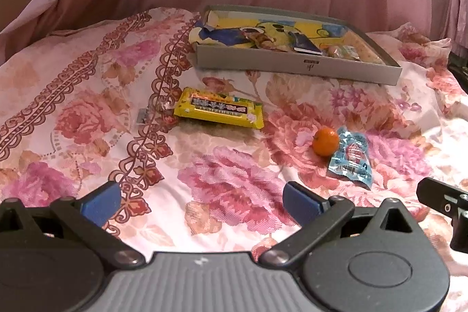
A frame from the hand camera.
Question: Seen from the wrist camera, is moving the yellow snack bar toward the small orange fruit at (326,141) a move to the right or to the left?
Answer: right

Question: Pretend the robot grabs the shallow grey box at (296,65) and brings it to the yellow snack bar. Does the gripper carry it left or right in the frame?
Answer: left

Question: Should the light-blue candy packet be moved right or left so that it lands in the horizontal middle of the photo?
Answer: left

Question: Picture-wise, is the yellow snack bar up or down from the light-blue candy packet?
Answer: up

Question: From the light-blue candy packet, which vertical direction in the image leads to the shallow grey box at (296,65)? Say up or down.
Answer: up

